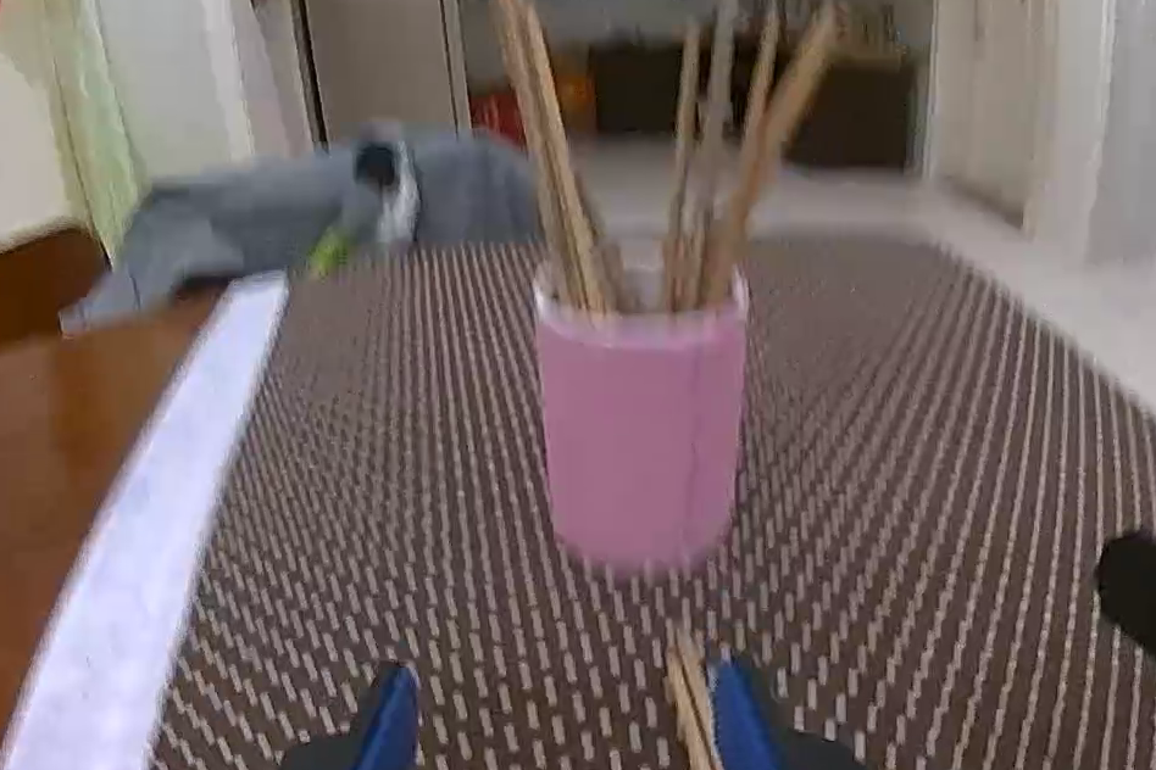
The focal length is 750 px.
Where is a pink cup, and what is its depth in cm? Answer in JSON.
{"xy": [639, 396], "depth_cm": 26.4}
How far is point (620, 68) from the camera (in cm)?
388.2
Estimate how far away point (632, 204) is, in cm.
295.8
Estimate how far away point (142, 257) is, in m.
0.688
